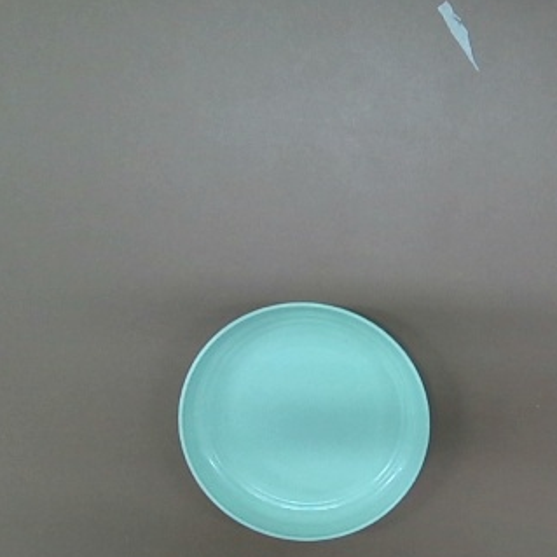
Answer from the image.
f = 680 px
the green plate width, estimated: 20 centimeters
